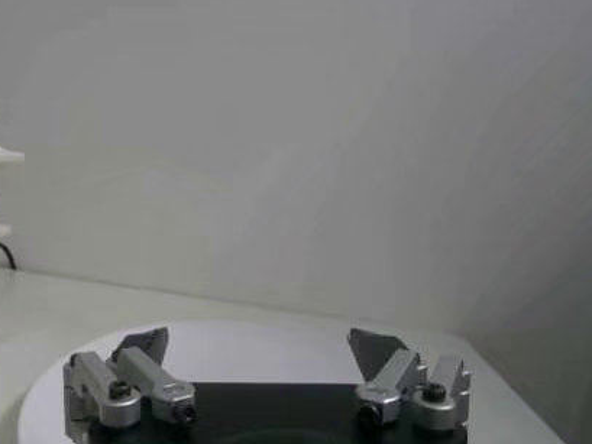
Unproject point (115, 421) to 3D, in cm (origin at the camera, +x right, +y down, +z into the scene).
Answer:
(-5.4, 6.0, 13.5)

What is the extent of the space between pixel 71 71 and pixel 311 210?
37.9 cm

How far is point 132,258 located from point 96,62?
27.3 centimetres

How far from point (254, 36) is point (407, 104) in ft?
0.702

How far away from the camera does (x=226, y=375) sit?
44.5 cm

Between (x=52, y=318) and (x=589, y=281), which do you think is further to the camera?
(x=589, y=281)

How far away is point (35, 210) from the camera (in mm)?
640

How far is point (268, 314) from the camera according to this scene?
0.635m

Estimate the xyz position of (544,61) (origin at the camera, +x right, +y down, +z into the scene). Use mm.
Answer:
(299, -195, 614)

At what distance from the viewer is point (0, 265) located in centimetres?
64.9

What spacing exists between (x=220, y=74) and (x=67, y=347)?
0.382 meters

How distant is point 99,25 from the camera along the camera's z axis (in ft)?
1.993

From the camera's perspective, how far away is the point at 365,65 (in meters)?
0.614

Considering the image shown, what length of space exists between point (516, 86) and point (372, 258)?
0.275m

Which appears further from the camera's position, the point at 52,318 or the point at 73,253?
the point at 73,253

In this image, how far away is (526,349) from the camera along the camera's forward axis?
67.3cm

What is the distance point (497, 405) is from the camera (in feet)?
1.582

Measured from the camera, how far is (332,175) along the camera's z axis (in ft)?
2.085

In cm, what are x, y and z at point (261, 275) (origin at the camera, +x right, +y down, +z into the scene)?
(-5.0, 7.4, 65.6)

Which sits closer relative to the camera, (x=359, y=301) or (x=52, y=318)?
(x=52, y=318)

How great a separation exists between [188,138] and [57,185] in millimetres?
203
